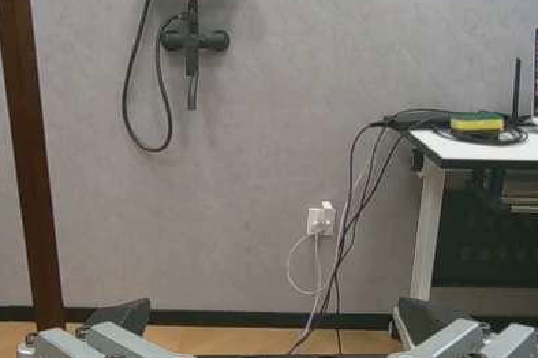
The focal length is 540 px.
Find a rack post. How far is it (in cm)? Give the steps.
Location: (14, 81)
Edges: (6, 90), (38, 86)
Span in pixels = sqrt((38 - 6)^2 + (90 - 86)^2) = 32 px
Actual span: about 4.8 cm
Depth = focal length * actual span / span in pixels = 540 * 4.8 / 32 = 81.0 cm
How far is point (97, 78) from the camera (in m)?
1.594
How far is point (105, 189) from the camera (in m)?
1.699
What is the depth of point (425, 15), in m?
1.529
